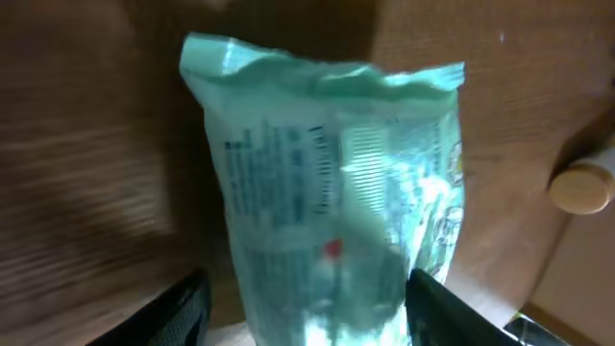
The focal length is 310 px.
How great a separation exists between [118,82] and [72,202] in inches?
1.21

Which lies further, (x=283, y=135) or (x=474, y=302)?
(x=474, y=302)

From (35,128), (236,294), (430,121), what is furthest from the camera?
(236,294)

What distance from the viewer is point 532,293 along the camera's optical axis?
558 mm

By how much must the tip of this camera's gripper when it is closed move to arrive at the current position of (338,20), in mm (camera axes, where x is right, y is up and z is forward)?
(11, 83, 4)

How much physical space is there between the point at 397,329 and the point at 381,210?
0.040m

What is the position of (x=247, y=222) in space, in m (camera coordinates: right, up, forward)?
(-0.014, -0.012, 0.076)

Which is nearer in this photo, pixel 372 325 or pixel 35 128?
pixel 35 128

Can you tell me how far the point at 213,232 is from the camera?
10.0 centimetres

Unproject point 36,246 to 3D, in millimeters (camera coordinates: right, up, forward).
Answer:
(-63, -17, 72)

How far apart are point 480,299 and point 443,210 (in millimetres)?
319

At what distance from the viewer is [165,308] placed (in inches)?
2.77

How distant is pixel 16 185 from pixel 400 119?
8.9cm

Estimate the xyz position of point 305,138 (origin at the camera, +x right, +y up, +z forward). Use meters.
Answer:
(0.000, 0.008, 0.071)

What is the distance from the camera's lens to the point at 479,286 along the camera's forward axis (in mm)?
322

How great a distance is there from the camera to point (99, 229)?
0.079 m

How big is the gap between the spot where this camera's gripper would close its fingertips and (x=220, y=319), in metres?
0.043

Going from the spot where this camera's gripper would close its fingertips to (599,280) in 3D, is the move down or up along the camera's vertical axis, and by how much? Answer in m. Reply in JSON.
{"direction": "down", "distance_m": 0.146}

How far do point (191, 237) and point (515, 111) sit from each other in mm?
221

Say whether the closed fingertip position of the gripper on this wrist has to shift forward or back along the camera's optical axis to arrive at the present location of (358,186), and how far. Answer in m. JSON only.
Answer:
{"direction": "back", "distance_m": 0.017}

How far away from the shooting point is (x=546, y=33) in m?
0.195

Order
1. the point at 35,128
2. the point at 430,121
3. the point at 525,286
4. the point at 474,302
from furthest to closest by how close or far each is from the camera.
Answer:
the point at 525,286 > the point at 474,302 > the point at 430,121 > the point at 35,128

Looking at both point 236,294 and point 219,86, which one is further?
point 236,294

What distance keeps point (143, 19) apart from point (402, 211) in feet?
0.257

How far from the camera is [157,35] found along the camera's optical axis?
71mm

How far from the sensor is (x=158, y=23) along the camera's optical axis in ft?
0.231

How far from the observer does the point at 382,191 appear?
0.264ft
